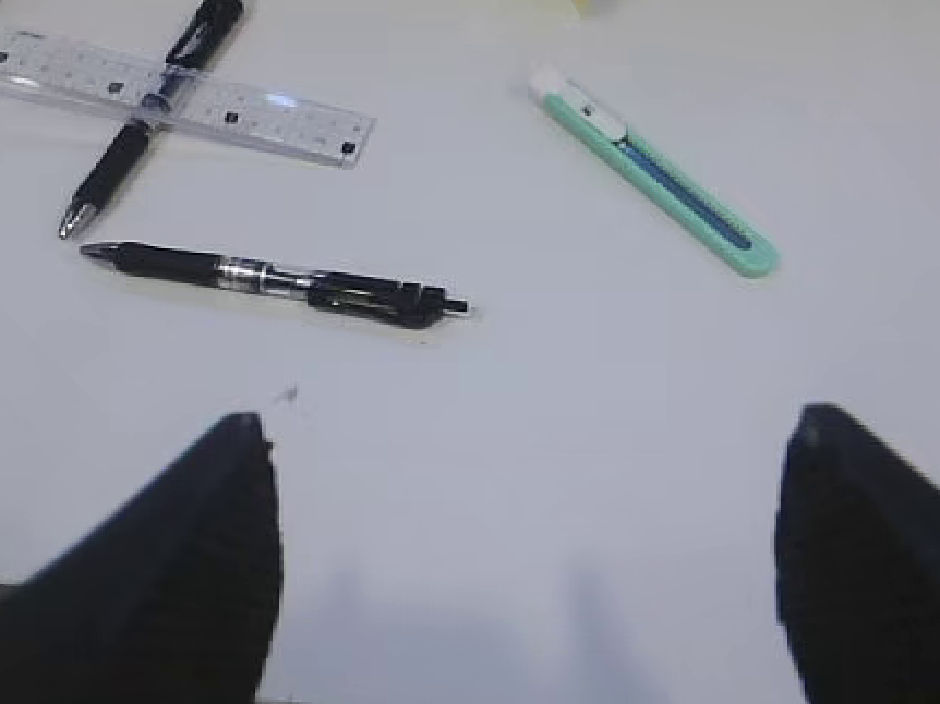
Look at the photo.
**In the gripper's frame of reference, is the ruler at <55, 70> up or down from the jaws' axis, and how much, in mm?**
Shift 60 mm down.

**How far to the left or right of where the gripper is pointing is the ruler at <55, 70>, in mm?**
192 mm to the left.

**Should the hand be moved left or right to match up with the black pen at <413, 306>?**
I'm going with left.

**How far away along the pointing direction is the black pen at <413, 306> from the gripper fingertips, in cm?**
Roughly 23.3 cm ahead of the tips.

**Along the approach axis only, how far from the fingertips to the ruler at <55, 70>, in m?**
0.349 m more.

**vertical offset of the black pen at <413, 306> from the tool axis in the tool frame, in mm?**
It's 113 mm down.

